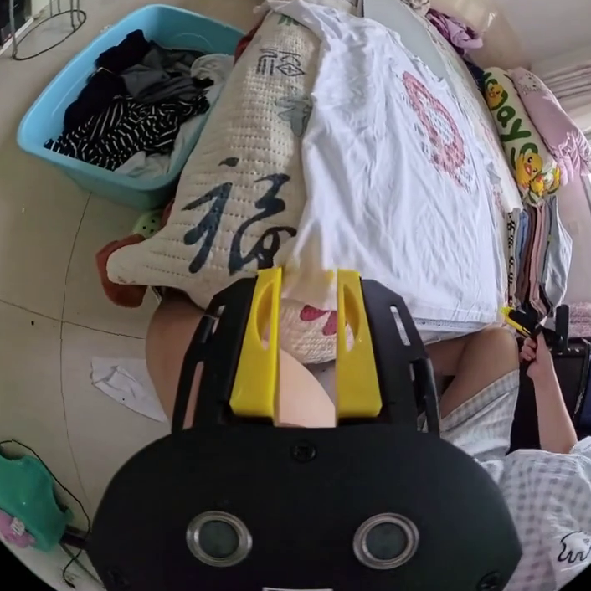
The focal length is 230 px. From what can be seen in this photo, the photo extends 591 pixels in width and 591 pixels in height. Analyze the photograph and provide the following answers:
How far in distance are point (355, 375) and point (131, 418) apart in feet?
2.447

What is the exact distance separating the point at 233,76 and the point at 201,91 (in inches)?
14.16

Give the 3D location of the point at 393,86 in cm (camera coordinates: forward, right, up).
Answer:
(29.6, 17.9, 38.1)

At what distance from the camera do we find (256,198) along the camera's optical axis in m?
0.184

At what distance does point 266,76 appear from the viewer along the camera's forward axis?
0.678 feet

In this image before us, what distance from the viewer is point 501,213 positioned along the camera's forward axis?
1.971ft

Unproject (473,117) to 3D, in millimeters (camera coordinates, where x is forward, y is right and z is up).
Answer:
(606, 741, 719)

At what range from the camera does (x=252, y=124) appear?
0.627ft

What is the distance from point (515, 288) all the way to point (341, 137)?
81.9cm

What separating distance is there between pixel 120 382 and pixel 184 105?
2.360 feet

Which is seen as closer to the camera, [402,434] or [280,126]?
[402,434]

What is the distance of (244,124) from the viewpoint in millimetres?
191

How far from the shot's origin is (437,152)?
0.335 meters

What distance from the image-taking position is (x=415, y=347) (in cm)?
7.8

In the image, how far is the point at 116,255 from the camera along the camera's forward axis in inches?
8.28

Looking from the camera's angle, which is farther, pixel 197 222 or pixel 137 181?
pixel 137 181

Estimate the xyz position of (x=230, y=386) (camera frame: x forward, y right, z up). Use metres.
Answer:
(0.071, -0.021, -0.029)

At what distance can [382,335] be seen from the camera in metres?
0.083

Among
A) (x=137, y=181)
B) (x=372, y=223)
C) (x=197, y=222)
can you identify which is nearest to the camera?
(x=197, y=222)

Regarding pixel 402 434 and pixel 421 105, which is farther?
pixel 421 105

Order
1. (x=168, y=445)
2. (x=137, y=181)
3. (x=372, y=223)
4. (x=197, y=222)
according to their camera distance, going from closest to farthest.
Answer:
(x=168, y=445)
(x=197, y=222)
(x=372, y=223)
(x=137, y=181)

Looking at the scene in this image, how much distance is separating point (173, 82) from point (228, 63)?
0.601 ft
